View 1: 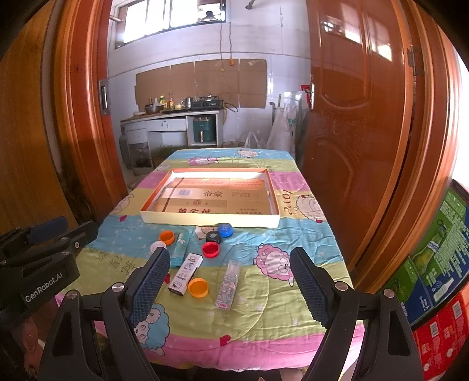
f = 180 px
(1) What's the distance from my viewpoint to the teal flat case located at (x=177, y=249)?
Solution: 30.7 cm
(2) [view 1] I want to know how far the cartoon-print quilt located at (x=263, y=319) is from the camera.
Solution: 20.5 cm
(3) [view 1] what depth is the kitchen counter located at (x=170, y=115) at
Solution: 166.6 cm
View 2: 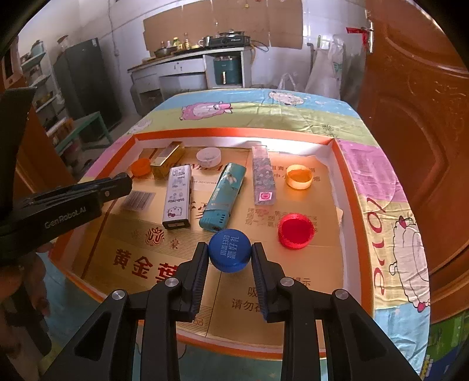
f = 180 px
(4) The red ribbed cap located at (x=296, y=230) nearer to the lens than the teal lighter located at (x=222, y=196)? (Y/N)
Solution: Y
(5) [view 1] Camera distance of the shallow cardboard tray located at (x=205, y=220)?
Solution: 36.2 cm
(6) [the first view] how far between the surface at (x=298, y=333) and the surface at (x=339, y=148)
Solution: 78.6 cm
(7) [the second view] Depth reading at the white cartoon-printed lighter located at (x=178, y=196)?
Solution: 17.1 cm
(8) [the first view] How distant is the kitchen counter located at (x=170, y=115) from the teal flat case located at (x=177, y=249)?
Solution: 175.6 cm
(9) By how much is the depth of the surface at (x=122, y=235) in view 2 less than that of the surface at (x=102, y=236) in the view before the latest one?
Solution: 16.5 cm
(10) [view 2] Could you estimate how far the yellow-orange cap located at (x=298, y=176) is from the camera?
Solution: 18.6 cm
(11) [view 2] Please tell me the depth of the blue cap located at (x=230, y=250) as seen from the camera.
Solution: 11.6 cm
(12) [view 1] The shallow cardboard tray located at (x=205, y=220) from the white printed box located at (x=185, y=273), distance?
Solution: 12.7 cm
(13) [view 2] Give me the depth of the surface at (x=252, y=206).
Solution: 17.2 cm
